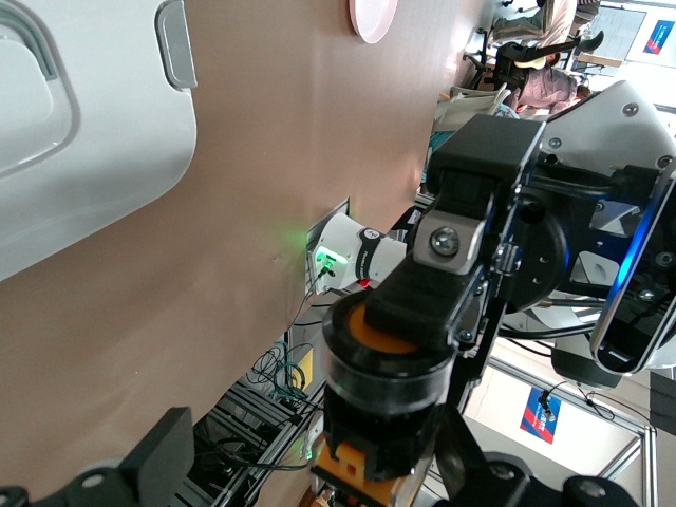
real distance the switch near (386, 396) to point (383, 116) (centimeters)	108
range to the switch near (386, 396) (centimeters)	12
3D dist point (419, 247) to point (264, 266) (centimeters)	74
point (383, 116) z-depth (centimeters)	111
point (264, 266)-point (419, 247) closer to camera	point (419, 247)
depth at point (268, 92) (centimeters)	68
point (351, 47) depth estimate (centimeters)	85
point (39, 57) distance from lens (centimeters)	26
